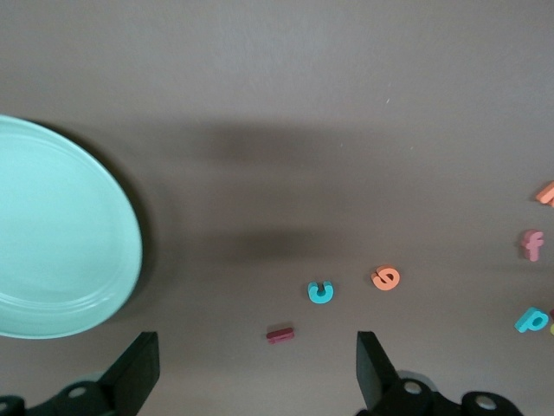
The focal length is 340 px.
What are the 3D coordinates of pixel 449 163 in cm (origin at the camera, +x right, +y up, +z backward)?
(15.3, 4.4, -30.1)

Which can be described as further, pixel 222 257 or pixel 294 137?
pixel 222 257

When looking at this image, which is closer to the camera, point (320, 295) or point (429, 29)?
point (429, 29)

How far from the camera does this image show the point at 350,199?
307 mm

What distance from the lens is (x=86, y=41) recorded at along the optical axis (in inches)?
9.76

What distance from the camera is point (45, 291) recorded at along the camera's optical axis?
1.017ft

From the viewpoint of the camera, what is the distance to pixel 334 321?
1.156 ft

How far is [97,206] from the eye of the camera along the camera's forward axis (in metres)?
0.28

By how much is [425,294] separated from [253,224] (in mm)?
196

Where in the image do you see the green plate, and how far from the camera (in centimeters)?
[61, 235], 29.3 centimeters

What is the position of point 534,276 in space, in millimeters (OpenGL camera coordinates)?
(269, -68, -351)

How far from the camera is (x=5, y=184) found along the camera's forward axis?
27.4 cm

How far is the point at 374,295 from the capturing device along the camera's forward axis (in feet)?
1.13

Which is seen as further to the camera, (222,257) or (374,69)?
(222,257)

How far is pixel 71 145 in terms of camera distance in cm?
24.8

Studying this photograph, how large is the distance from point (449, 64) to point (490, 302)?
0.25 metres

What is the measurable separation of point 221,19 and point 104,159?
0.483ft

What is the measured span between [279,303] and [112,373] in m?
0.23
